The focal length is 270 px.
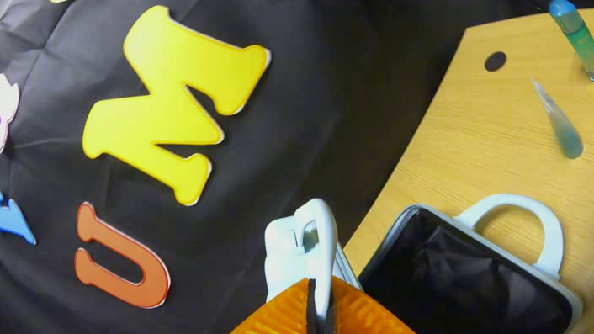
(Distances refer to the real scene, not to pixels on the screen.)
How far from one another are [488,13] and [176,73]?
74.5 cm

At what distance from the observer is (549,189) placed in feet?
0.729

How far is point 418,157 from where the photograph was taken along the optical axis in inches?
19.51

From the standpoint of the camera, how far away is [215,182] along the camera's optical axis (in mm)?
476

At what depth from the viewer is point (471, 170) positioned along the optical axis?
0.364 m

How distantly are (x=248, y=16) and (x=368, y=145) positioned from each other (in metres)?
0.357

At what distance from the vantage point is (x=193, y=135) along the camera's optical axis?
0.447 meters

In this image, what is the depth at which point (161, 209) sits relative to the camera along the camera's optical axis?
48.2cm

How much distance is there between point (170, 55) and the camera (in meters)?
0.404

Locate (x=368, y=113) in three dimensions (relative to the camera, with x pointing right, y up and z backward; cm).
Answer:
(13.5, 11.6, -48.0)

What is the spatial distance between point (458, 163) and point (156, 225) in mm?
595

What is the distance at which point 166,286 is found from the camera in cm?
51.5

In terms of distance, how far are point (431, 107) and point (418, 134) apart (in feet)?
0.260

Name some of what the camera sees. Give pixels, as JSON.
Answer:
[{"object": "blue cap", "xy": [562, 7]}, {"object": "slim clear tube", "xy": [558, 122]}, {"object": "lid", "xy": [299, 248]}, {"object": "suitcase", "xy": [484, 294]}]

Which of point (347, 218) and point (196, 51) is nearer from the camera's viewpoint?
point (196, 51)

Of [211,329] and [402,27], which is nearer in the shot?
[402,27]

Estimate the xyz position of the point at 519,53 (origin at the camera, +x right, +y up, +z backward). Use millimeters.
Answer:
(408, 243, -322)
